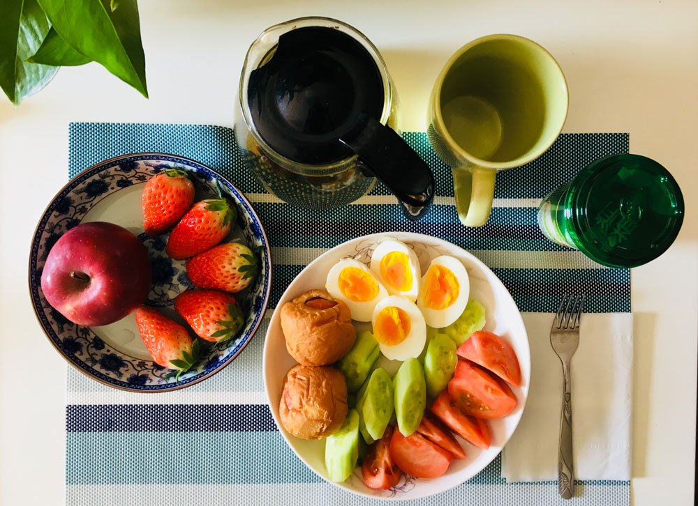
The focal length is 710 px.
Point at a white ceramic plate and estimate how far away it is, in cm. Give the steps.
Pixel: (495, 324)
Edges: (278, 305), (523, 410)
Size in pixels = √((523 - 278)² + (410 - 305)²) = 267 px
Actual size ≈ 20.3 cm
Distance = focal length × actual size / size in pixels = 710 × 20.3 / 267 = 54.0 cm
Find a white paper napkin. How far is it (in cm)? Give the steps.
Pixel: (587, 402)
Edges: (553, 479), (604, 314)
Size in pixels = √((604 - 553)² + (479 - 314)²) = 173 px
Actual size ≈ 13.7 cm
Distance = focal length × actual size / size in pixels = 710 × 13.7 / 173 = 56.2 cm
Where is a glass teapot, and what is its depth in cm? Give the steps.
Pixel: (324, 119)
Edges: (259, 37), (408, 218)
Size in pixels = √((408 - 259)² + (218 - 37)²) = 234 px
Actual size ≈ 15.5 cm
Distance = focal length × actual size / size in pixels = 710 × 15.5 / 234 = 47.0 cm
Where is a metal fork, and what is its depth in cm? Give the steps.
Pixel: (565, 353)
Edges: (565, 498), (567, 295)
Size in pixels = √((567 - 565)² + (498 - 295)²) = 203 px
Actual size ≈ 16.1 cm
Distance = focal length × actual size / size in pixels = 710 × 16.1 / 203 = 56.3 cm
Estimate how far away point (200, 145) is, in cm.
56.3
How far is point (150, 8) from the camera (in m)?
0.558
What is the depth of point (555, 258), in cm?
56.7
